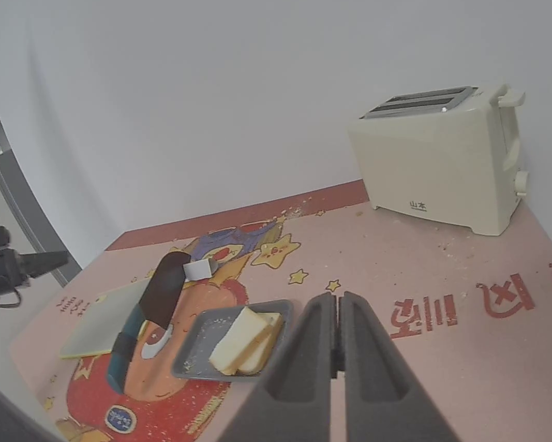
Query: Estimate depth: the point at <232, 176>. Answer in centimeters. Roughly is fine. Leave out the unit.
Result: 68
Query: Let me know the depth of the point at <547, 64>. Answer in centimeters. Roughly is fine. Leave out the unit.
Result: 26
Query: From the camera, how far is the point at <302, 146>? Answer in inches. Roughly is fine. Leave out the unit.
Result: 22
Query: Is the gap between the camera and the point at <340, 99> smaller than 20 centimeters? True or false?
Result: false
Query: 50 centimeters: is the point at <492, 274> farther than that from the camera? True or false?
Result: false
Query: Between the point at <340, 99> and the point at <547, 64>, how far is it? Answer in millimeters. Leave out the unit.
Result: 409
